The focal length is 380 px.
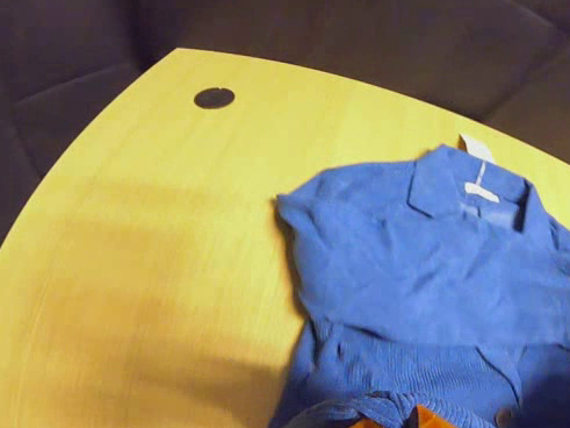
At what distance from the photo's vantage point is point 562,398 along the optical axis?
0.811 ft

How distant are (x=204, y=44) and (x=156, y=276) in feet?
1.547

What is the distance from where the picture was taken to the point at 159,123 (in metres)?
0.477

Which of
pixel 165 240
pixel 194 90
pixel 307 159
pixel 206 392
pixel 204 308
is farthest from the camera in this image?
pixel 194 90

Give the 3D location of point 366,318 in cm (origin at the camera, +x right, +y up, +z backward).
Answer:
(6.5, -9.6, -28.6)

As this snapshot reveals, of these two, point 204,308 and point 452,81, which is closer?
point 204,308

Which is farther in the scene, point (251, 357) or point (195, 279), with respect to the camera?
point (195, 279)

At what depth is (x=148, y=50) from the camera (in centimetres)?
61.0

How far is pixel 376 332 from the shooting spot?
0.928ft

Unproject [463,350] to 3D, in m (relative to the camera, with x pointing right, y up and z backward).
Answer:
(0.159, -0.139, -0.286)

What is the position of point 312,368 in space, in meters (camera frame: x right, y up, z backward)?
(0.017, -0.139, -0.275)

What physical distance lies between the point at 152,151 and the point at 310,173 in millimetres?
200

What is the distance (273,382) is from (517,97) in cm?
55.9

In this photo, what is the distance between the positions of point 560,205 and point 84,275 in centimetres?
64.8

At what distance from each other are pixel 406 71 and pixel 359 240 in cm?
35.9

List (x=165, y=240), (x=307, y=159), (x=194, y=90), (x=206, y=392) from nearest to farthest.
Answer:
(x=206, y=392), (x=165, y=240), (x=307, y=159), (x=194, y=90)

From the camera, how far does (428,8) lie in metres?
0.410

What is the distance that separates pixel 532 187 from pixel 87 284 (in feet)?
1.823

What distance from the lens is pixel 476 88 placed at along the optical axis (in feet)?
1.640

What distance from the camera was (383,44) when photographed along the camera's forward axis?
492 millimetres

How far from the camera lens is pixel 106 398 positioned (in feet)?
0.817

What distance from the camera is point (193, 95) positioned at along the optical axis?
520 millimetres

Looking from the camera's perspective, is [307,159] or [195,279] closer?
[195,279]
